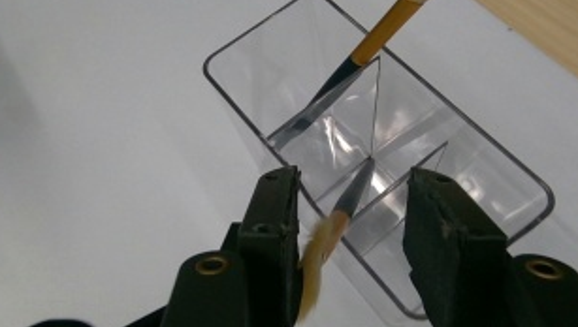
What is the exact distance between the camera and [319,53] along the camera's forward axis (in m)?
0.199

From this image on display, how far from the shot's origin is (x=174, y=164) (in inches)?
10.49

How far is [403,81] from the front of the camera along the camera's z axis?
0.526ft

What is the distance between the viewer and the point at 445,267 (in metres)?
0.077

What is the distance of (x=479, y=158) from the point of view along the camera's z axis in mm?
148

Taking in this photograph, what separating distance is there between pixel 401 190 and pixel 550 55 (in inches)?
8.26

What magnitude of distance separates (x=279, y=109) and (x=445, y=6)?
0.163m

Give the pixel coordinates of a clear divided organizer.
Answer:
(234, 47)

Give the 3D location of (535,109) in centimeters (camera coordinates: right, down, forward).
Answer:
(15.4, -3.4, 24.7)

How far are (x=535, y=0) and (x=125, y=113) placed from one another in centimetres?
32.0

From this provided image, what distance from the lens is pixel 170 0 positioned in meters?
0.327

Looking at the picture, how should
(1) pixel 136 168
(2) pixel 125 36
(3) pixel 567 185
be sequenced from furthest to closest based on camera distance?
(2) pixel 125 36 → (1) pixel 136 168 → (3) pixel 567 185

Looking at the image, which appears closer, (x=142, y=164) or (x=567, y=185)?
(x=567, y=185)

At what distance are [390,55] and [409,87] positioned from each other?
0.048 feet

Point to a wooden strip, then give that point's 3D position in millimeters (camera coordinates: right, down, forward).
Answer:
[573,29], at (213, -101, 294)

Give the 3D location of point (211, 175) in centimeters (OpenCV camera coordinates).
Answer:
(-4.8, 0.8, 25.9)

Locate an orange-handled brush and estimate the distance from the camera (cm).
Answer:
[390, 23], 14.4 cm

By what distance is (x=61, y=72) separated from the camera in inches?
12.35

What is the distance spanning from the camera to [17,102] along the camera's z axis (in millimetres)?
307

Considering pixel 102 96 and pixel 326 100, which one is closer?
pixel 326 100
